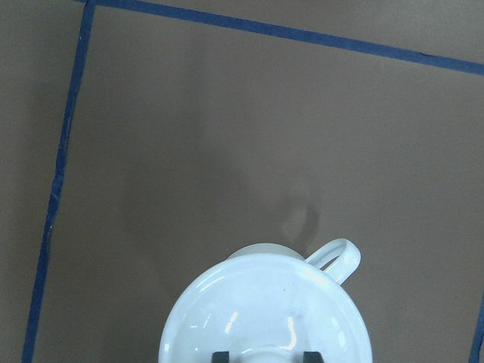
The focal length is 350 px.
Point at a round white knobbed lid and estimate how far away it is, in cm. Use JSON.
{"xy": [262, 306], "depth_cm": 18.3}
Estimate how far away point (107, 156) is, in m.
0.31
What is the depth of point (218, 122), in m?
0.31
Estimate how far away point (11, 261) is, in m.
0.32
